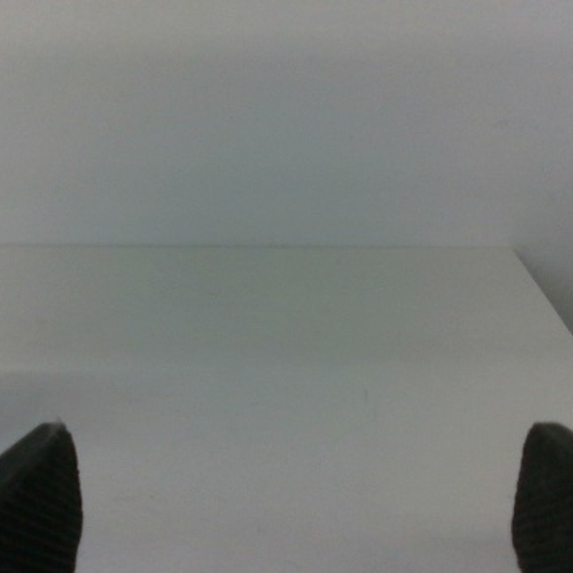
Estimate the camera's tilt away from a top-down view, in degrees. 64 degrees
